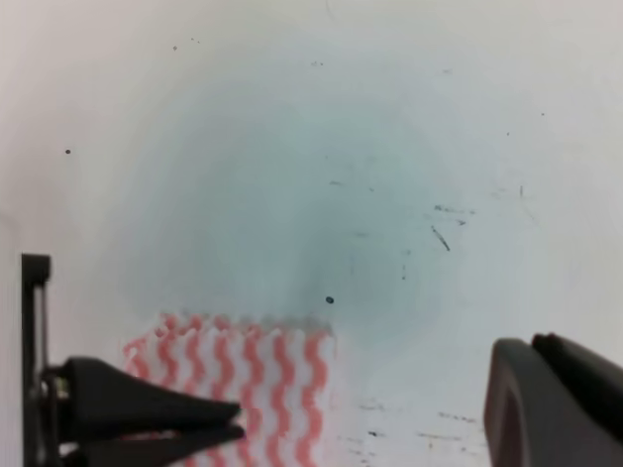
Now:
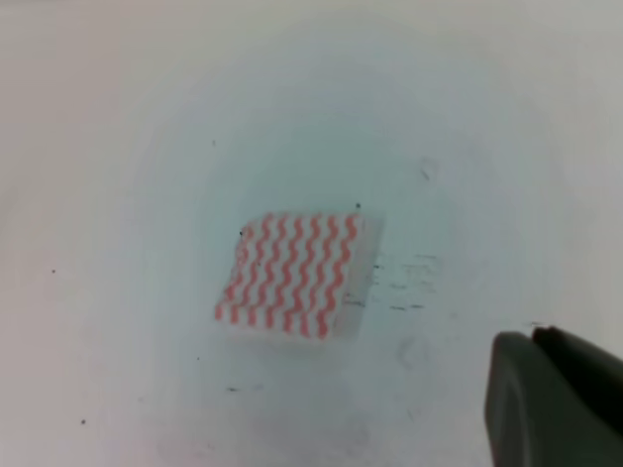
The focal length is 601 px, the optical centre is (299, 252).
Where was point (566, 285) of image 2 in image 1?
out of view
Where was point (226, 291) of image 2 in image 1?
out of view
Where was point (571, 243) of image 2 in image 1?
out of view
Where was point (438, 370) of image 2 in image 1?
out of view
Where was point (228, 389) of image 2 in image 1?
out of view
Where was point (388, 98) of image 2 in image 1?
[359, 80]
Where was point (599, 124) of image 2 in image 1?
out of view
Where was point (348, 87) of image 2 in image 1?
[283, 51]
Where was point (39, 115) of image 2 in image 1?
out of view
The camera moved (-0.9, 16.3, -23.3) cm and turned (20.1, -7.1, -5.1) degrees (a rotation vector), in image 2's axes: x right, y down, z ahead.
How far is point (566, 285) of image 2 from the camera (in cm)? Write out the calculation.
Same point in image 1: out of view, so can't triangulate
Depth ≈ 40.6 cm
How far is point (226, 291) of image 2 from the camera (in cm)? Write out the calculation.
Same point in image 1: out of view, so can't triangulate
Depth ≈ 46.8 cm
